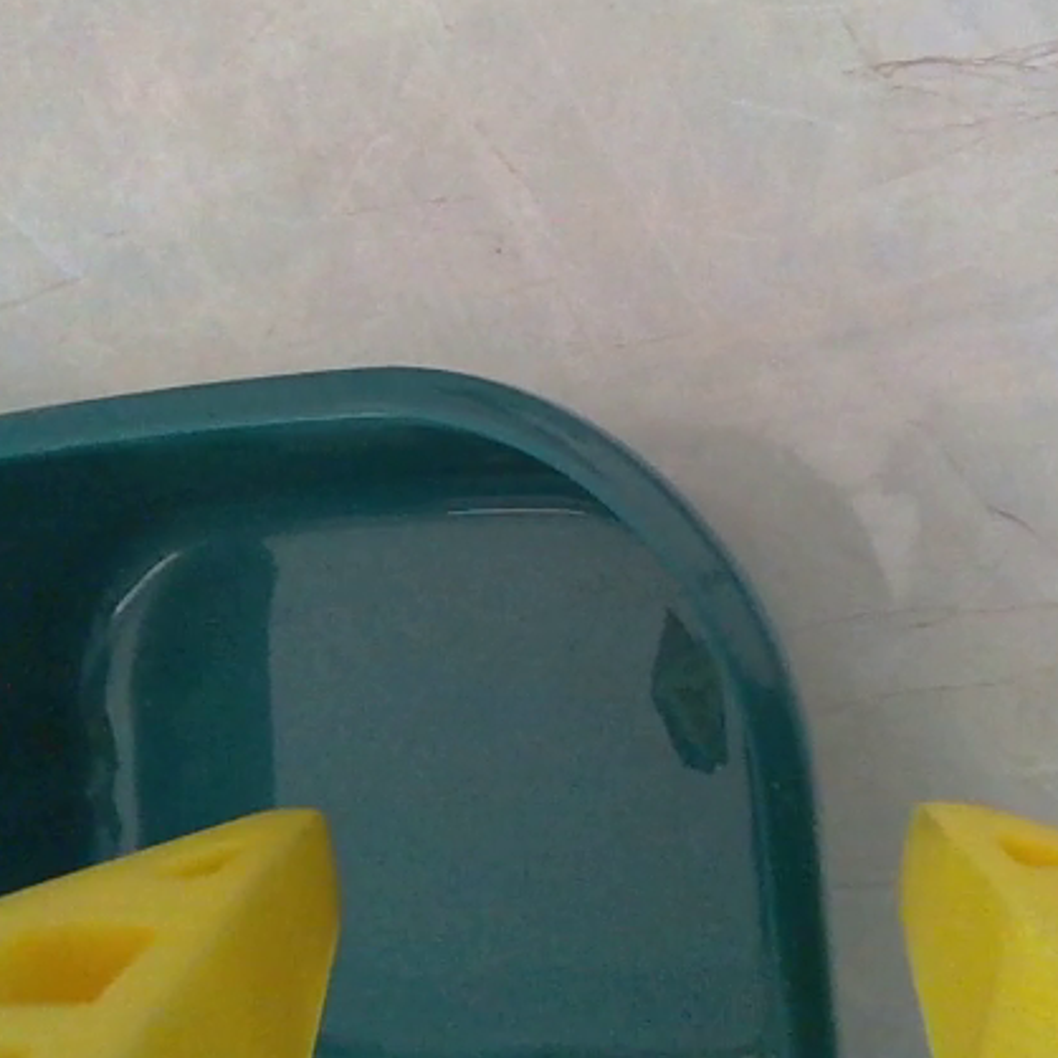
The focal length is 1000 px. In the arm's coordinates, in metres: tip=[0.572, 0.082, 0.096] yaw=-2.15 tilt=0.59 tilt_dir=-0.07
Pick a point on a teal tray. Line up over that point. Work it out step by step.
Teal tray: pixel (393, 601)
Going straight down, the gripper lands at: (752, 716)
Offset right in the picture: about -0.066 m
Offset up in the picture: about 0.018 m
Picture right, in the arm's axes = (cos(yaw), sin(yaw)) = (cos(-2.15), sin(-2.15)) = (-0.547, -0.837)
Picture up, in the arm's axes = (-sin(yaw), cos(yaw)) = (0.837, -0.547)
Move = offset right * picture right + offset up * picture up = -0.066 * (-0.547, -0.837) + 0.018 * (0.837, -0.547) = (0.051, 0.045) m
New position = tip + move = (0.572, 0.082) + (0.051, 0.045) = (0.623, 0.127) m
Length of the move = sqrt(0.051^2 + 0.045^2) = 0.068 m
Lined up before the move (within 0.02 m)? 0.068 >= 0.02, so no
